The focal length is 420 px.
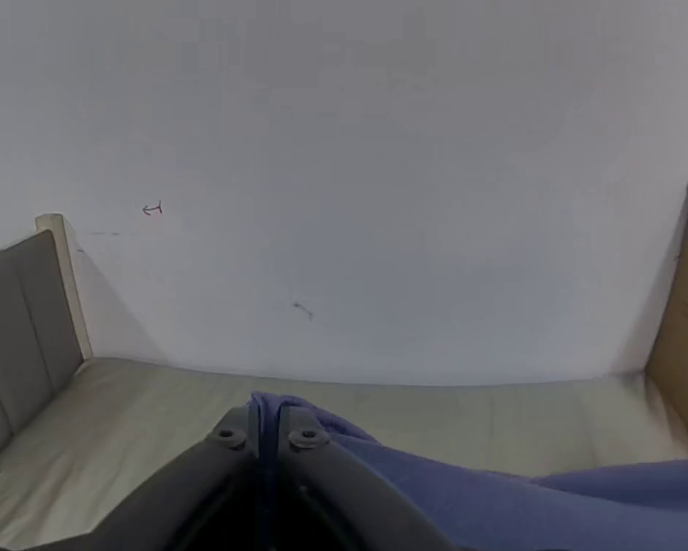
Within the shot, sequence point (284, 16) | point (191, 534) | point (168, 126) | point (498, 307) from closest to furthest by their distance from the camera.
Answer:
point (191, 534) → point (284, 16) → point (168, 126) → point (498, 307)

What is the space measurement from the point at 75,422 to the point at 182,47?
0.827m

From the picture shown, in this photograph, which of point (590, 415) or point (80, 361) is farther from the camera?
point (80, 361)

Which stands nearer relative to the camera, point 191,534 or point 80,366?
point 191,534

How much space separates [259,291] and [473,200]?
492mm

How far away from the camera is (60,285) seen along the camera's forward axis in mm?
837

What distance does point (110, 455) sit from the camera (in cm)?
66.4

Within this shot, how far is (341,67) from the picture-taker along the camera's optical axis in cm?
71.3

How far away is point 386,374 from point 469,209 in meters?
0.418

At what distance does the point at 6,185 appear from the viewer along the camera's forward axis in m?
0.804

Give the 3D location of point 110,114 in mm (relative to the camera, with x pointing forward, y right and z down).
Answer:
(749, -498, -346)

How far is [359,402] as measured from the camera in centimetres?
88.6

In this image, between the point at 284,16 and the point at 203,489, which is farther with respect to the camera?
the point at 284,16

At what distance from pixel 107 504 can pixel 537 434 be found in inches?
32.20

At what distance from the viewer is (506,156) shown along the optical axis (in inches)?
30.24

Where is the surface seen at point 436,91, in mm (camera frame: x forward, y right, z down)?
(724, 186, -340)

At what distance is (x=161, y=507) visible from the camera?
0.064 meters

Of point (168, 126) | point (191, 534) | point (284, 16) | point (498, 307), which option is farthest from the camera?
point (498, 307)

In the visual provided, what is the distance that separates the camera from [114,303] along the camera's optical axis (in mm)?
928

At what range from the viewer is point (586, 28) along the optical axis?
655mm

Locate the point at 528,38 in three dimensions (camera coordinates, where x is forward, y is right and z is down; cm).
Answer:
(67.3, 37.8, -43.9)

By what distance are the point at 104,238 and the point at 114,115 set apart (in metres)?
0.294

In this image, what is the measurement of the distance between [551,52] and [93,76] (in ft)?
3.160
